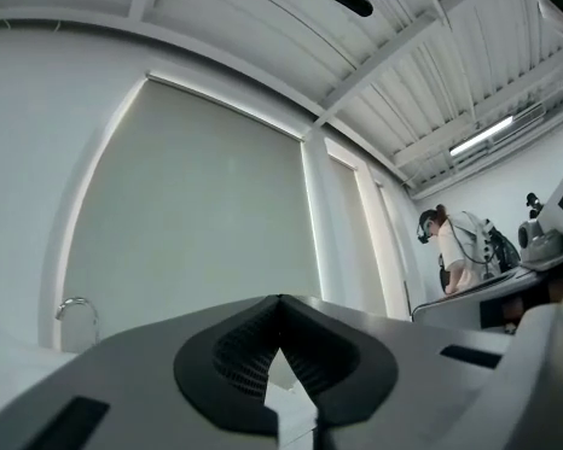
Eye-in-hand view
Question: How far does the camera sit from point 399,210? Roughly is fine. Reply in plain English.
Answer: In this image, the depth of point 399,210 is roughly 2.64 m.

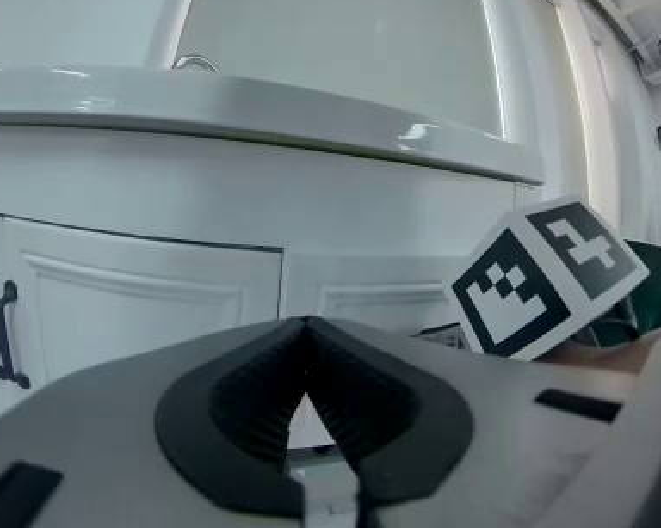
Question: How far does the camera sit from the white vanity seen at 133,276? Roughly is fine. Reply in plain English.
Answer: In this image, the depth of the white vanity seen at 133,276 is roughly 0.19 m.

